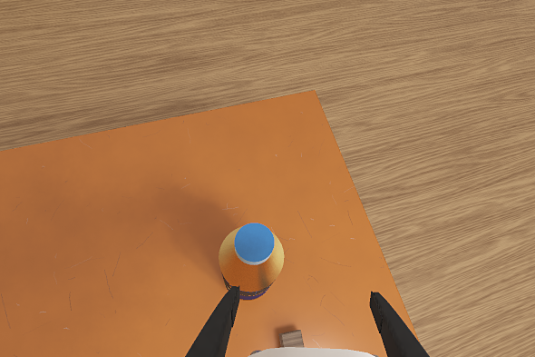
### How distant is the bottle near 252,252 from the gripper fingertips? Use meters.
0.095 meters

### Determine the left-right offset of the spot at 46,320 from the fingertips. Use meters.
Left 0.278 meters

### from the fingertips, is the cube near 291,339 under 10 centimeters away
No

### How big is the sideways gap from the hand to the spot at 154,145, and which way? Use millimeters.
Left 194 millimeters

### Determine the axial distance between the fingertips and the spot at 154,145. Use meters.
0.323 meters

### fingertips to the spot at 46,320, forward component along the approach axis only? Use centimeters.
17.4 centimeters

